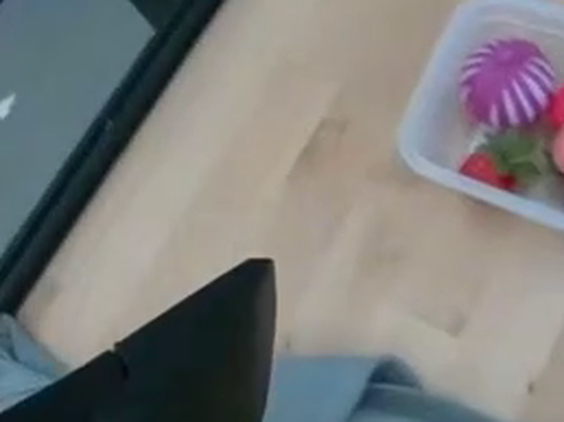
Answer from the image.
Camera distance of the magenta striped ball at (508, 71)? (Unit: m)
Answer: 0.401
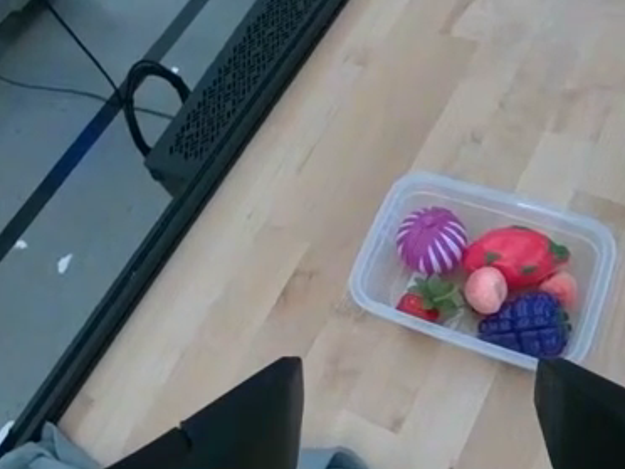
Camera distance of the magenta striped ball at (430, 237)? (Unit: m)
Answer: 0.414
